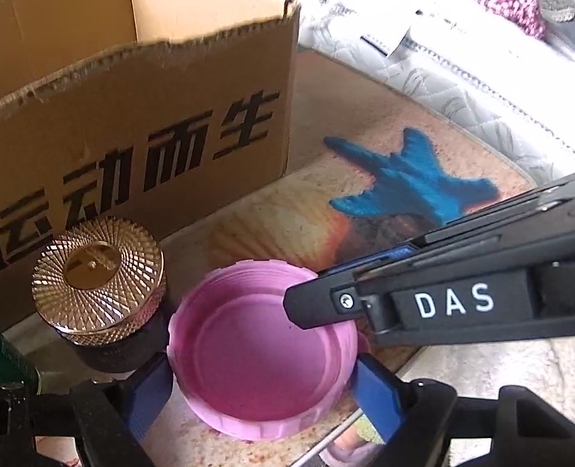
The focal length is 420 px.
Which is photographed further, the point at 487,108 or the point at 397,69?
the point at 397,69

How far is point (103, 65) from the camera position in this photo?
133 mm

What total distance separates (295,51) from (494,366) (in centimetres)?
19.1

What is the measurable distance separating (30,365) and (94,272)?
6.1 centimetres

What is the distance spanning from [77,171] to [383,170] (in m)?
0.197

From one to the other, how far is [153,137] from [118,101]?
0.027 meters

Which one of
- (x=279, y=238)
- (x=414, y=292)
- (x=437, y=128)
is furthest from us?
(x=437, y=128)

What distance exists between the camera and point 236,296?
0.535 ft

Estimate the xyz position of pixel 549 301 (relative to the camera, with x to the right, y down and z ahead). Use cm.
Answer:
(5.1, 1.2, 6.7)

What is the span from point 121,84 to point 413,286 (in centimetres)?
12.7

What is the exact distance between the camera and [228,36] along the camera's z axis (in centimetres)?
16.2

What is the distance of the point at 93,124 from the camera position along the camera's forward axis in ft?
0.481

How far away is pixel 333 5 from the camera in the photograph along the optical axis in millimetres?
544

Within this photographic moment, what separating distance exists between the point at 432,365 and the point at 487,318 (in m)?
0.122

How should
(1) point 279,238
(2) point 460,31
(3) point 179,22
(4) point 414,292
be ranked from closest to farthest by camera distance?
(4) point 414,292 < (1) point 279,238 < (3) point 179,22 < (2) point 460,31

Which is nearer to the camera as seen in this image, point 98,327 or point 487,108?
point 98,327

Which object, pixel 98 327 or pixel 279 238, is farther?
pixel 279 238

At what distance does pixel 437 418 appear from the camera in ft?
0.258

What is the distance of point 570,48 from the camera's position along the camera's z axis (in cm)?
39.4

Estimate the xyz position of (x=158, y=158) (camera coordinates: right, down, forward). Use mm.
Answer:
(-59, -35, 184)

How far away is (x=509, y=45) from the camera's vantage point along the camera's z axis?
372mm

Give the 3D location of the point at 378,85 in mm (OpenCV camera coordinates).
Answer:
(86, -138, 364)

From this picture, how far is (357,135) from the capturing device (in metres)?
0.303
